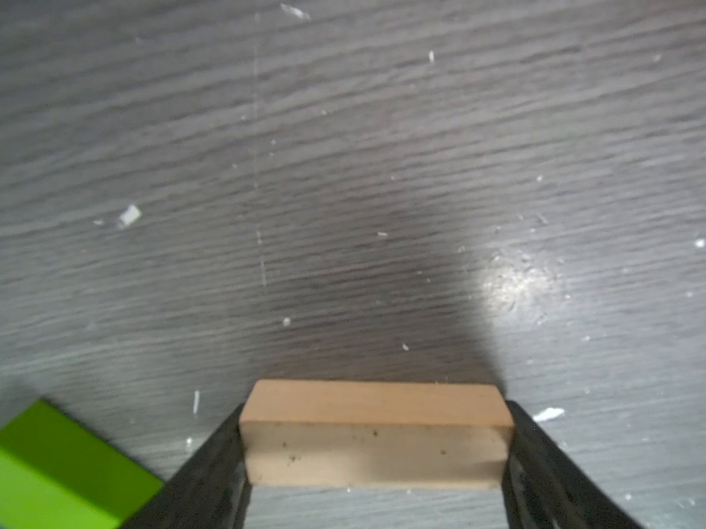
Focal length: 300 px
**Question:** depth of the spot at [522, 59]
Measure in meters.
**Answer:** 0.061 meters

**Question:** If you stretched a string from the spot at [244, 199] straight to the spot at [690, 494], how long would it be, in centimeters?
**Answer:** 18.3 centimeters

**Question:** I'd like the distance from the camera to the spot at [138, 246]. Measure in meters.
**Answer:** 0.081 meters

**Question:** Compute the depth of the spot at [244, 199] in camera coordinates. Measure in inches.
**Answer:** 3.0 inches

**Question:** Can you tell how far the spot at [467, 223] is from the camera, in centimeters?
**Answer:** 7.4 centimeters

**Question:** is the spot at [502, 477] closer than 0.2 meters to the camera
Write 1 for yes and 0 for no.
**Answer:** 1

